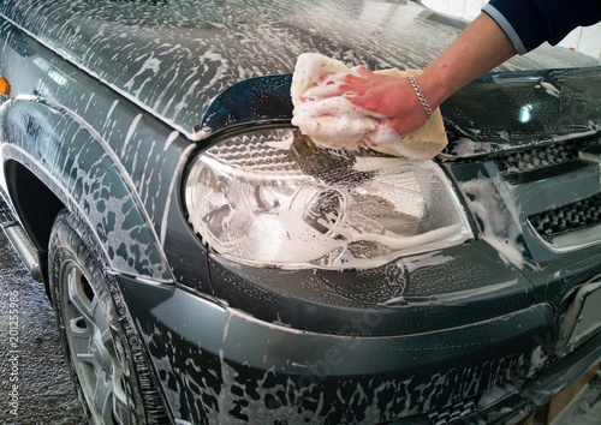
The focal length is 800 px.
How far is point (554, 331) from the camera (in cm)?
120.6
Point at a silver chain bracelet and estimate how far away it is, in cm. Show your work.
Position in the image: (421, 97)
Opposite edges: (410, 76), (430, 117)
Apparent size = sqrt((430 - 410)^2 + (117 - 76)^2) = 46 px
Physical size ≈ 6.8 cm
Depth = focal length * physical size / apparent size = 800 * 6.8 / 46 = 118.3 cm
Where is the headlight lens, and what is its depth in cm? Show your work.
Position in the image: (317, 203)
Opposite edges: (185, 191), (464, 217)
Apparent size = sqrt((464 - 185)^2 + (217 - 191)^2) = 280 px
Physical size ≈ 40.1 cm
Depth = focal length * physical size / apparent size = 800 * 40.1 / 280 = 114.6 cm
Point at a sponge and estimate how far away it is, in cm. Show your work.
Position in the image: (355, 118)
Opposite edges: (292, 87), (439, 151)
Apparent size = sqrt((439 - 292)^2 + (151 - 87)^2) = 160 px
Physical size ≈ 23.3 cm
Depth = focal length * physical size / apparent size = 800 * 23.3 / 160 = 116.5 cm
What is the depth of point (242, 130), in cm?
116.0
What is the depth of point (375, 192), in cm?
116.8
